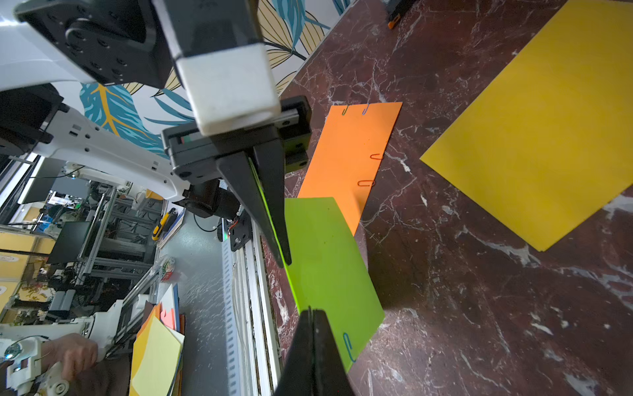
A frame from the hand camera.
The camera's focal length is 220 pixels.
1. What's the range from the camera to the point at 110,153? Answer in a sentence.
The distance between the lens and the point at 110,153 is 341mm.
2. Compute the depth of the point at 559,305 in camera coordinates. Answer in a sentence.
From where the picture was taken, the point at 559,305 is about 182mm away.
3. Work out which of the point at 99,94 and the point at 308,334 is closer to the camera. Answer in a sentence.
Comparing the point at 99,94 with the point at 308,334, the nearer to the camera is the point at 308,334.
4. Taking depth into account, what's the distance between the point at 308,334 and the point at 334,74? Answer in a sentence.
In the real scene, the point at 308,334 and the point at 334,74 are separated by 498mm, point to point.
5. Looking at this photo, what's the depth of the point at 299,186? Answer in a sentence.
The distance from the camera to the point at 299,186 is 444mm.
